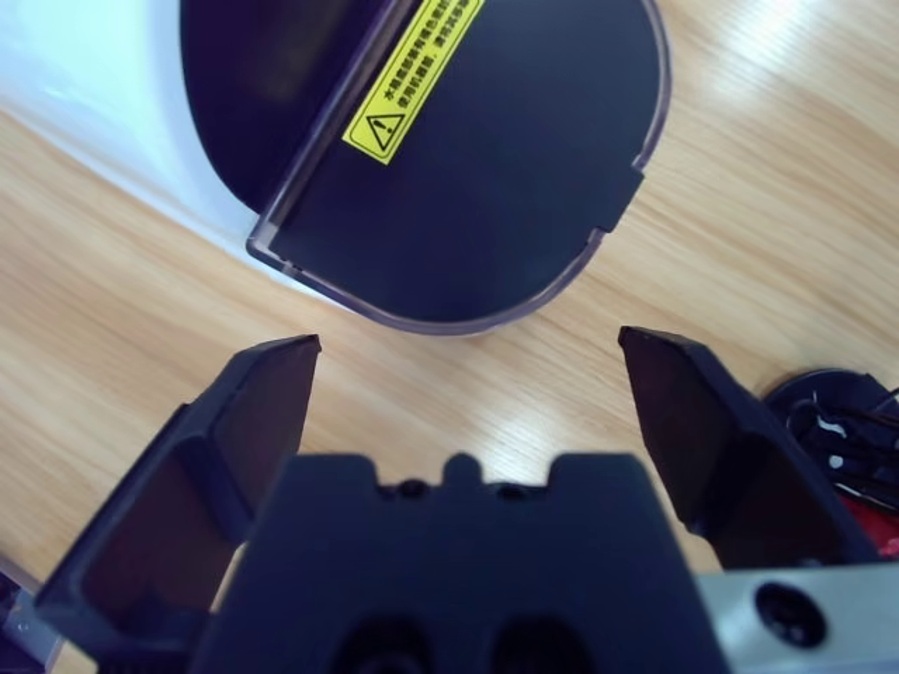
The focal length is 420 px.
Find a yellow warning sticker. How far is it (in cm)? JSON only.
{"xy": [382, 122], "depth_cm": 9.5}
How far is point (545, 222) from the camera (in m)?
0.094
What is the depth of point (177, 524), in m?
0.072
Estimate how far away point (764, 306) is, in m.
0.259
